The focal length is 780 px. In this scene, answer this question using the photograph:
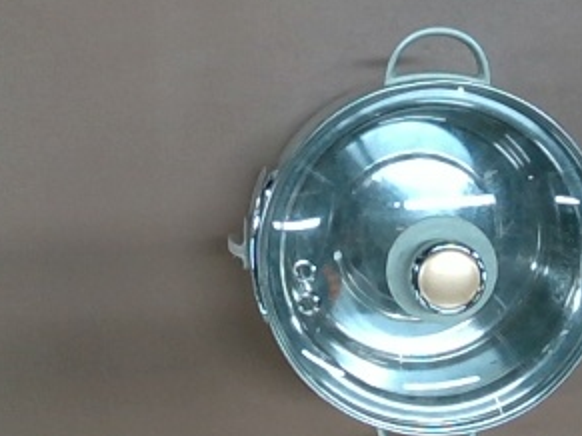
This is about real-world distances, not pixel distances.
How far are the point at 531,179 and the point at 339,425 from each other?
0.880 feet

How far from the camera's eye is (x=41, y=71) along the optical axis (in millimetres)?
636

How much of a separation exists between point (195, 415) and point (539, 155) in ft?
1.176

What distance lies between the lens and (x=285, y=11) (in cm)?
62.3

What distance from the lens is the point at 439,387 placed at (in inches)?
22.27

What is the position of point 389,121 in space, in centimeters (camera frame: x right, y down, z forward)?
(7.2, -7.1, 55.9)

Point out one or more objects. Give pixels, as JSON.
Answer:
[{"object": "glass lid", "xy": [435, 273]}]

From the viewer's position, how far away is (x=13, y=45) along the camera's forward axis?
0.634 m

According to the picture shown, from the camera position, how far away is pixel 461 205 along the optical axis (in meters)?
0.589

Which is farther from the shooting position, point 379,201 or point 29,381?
point 29,381

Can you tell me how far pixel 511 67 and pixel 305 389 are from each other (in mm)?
320

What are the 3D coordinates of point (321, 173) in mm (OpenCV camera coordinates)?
(22, -33, 563)

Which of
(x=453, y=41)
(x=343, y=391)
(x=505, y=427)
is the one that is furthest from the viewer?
(x=505, y=427)

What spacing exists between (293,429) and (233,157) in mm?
237

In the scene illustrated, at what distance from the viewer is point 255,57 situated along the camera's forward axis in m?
0.629

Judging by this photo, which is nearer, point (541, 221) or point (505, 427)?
point (541, 221)

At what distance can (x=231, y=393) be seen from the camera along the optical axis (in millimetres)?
667

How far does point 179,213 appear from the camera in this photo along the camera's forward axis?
64.8 centimetres
